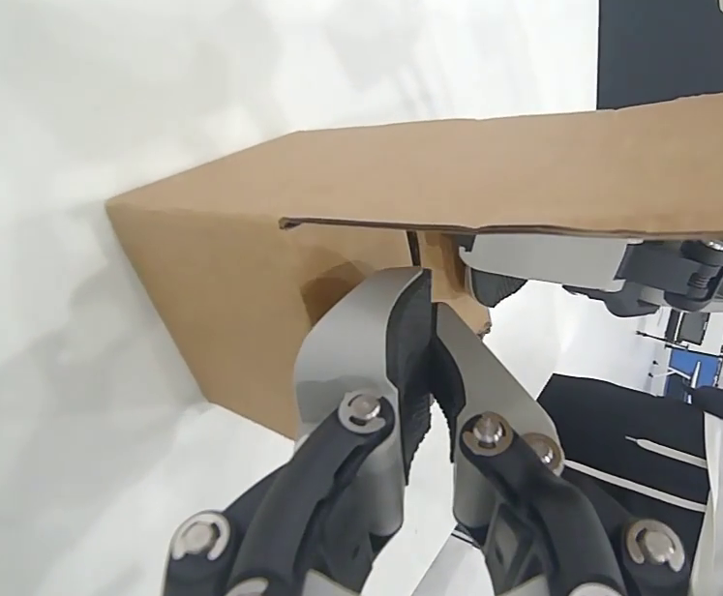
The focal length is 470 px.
<question>Straight-line distance, the spot at pixel (x=590, y=461) to the spot at pixel (x=191, y=462)? In centimeters, please.</question>
<answer>72.1 cm</answer>
<question>The spot at pixel (x=643, y=406) is how far from the spot at pixel (x=316, y=77)? In centimeters, please.</question>
<answer>78.8 cm</answer>
<question>Pick the farther one: the spot at pixel (x=541, y=531) or the spot at pixel (x=643, y=406).</question>
<answer>the spot at pixel (x=643, y=406)</answer>
<question>Q: distance between the spot at pixel (x=441, y=43) and the spot at pixel (x=541, y=531)? In centimeters, please.</question>
<answer>26.2 cm</answer>
<question>What's nearer the camera in this picture, the spot at pixel (x=366, y=88) or the spot at pixel (x=441, y=43)?</question>
<answer>the spot at pixel (x=366, y=88)</answer>
